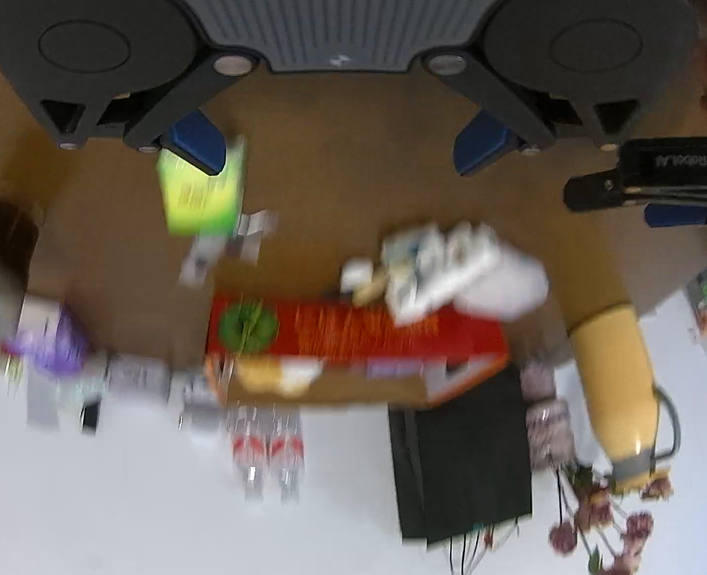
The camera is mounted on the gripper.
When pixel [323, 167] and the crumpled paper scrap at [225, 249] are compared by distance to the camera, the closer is pixel [323, 167].
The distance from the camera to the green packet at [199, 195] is 8.2 inches.
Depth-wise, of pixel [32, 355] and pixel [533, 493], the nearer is pixel [32, 355].
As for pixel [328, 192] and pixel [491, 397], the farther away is pixel [491, 397].
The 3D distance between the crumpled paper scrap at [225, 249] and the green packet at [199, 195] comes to 3.5 inches.
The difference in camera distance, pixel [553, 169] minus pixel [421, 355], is -4.9 inches.
